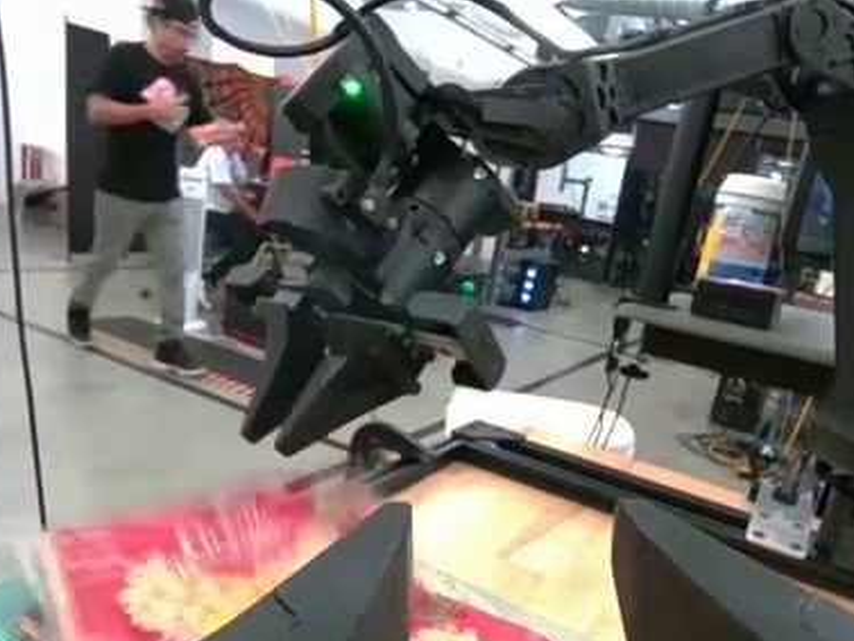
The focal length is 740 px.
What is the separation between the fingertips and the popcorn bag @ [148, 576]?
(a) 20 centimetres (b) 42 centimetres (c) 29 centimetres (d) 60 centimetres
c
